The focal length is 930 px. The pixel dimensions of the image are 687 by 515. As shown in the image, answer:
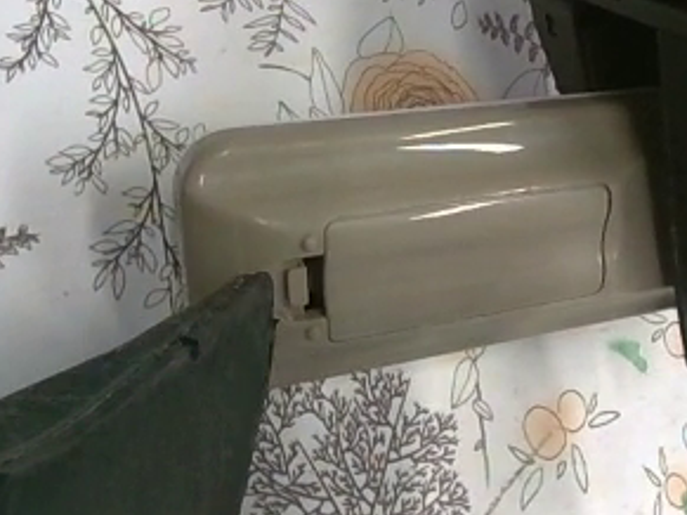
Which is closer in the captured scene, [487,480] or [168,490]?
[168,490]

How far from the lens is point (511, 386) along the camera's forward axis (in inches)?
8.55

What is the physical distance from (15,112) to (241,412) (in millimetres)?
87

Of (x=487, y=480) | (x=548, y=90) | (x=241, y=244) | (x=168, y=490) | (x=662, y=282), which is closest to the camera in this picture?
(x=168, y=490)

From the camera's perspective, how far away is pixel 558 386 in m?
0.222

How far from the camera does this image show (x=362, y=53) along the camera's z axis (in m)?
0.225

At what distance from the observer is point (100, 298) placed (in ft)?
0.612

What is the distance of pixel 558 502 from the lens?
0.214m

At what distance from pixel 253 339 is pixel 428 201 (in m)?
0.040

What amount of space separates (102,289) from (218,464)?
7.0cm

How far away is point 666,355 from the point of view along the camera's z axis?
0.238m

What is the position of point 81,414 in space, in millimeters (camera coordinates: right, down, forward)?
(-25, 15, 96)

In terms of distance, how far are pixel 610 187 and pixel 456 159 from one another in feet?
0.103

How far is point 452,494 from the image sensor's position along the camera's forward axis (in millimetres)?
204

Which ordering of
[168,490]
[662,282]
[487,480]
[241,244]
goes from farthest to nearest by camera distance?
1. [487,480]
2. [662,282]
3. [241,244]
4. [168,490]

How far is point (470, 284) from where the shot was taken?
0.169 m

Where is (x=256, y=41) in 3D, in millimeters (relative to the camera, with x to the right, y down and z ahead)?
(-20, -49, 214)

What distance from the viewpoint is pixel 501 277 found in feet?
0.557

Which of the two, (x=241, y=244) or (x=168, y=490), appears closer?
(x=168, y=490)

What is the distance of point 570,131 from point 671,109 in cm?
2.0

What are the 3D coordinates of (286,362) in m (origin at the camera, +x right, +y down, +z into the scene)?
(-0.009, 0.018, 0.167)
